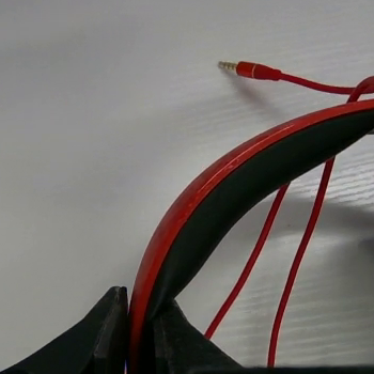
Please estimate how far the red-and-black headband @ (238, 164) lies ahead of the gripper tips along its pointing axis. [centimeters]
0.6 cm
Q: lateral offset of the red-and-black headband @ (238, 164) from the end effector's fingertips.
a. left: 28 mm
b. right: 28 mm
b
